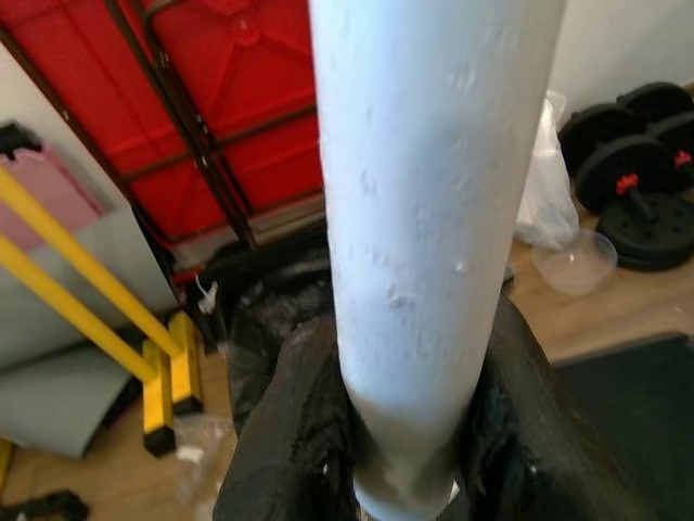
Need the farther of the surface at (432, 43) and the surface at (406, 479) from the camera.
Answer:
The surface at (406, 479).
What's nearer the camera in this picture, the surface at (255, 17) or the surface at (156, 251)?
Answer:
The surface at (255, 17).
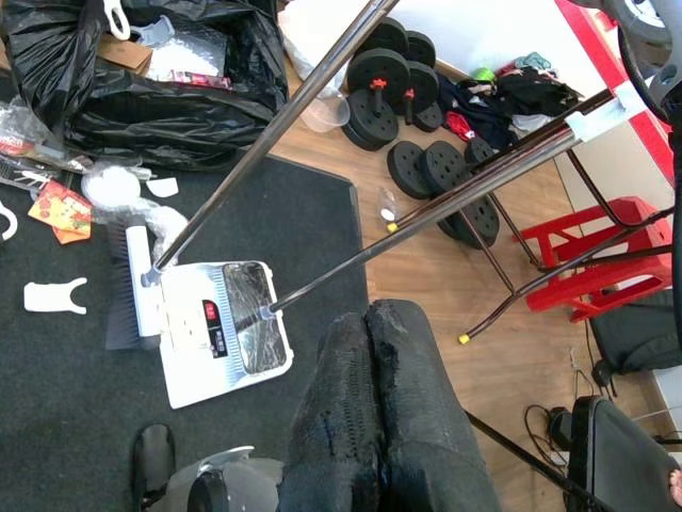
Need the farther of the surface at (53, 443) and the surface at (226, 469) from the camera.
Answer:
The surface at (53, 443).
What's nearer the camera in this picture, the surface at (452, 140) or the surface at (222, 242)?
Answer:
The surface at (222, 242).
